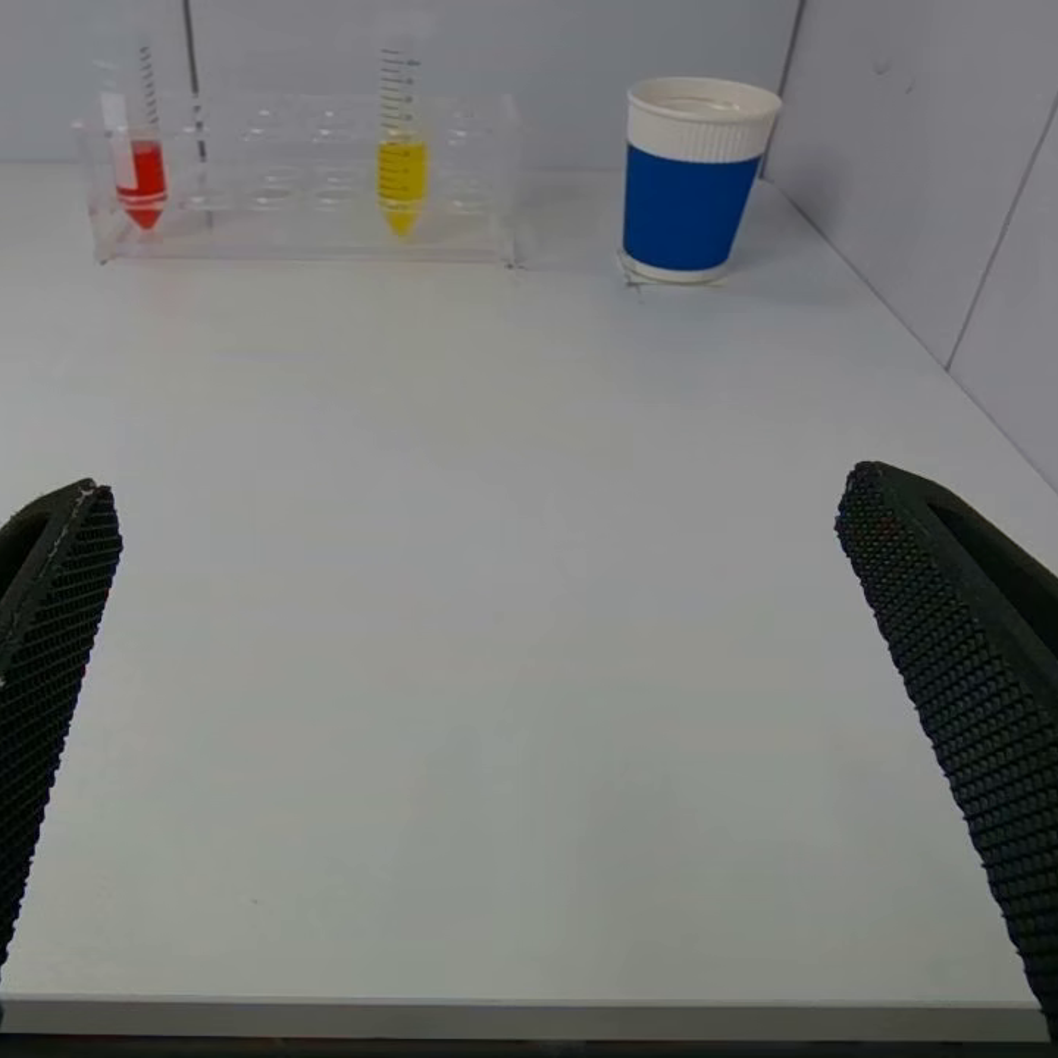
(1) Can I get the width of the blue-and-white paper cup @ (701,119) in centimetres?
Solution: About 6.4 centimetres
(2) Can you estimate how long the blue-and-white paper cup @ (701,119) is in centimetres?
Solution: About 11.0 centimetres
